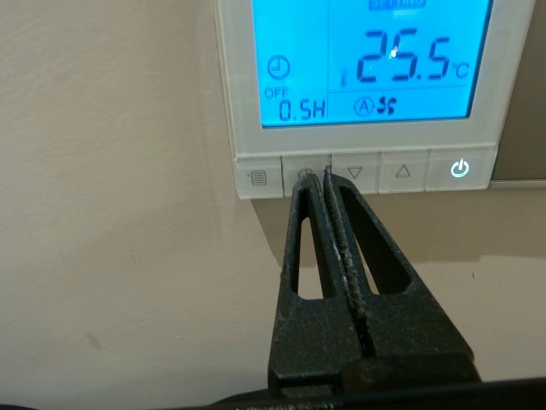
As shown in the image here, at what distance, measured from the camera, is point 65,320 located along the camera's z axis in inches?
6.85

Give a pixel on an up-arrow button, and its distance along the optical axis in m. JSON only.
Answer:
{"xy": [402, 171], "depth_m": 0.116}

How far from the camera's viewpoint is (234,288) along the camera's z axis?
16.3 cm

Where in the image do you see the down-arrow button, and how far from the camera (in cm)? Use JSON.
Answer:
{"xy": [356, 172], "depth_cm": 11.6}

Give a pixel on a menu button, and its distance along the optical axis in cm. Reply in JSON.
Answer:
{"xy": [258, 179], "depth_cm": 11.8}

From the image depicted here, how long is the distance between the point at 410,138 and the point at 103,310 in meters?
0.151

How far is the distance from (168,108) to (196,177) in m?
0.027

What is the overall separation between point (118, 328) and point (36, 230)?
0.199 feet

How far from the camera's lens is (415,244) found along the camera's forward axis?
0.491 feet

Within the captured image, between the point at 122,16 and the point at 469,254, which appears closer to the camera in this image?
the point at 122,16

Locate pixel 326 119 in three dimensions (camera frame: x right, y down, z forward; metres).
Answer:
(0.016, -0.025, 0.109)

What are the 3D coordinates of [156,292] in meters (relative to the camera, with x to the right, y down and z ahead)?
(-0.052, 0.040, 0.164)

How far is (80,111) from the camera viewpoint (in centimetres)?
12.5

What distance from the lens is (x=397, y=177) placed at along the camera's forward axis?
0.383 ft

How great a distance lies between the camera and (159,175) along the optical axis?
13.6cm

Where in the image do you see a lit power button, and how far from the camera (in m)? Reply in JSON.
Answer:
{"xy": [459, 169], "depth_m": 0.115}

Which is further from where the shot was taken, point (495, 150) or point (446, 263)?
point (446, 263)

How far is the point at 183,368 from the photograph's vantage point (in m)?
0.190

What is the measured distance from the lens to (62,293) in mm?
165

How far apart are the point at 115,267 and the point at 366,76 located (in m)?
0.126

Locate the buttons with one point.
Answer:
(306,174)
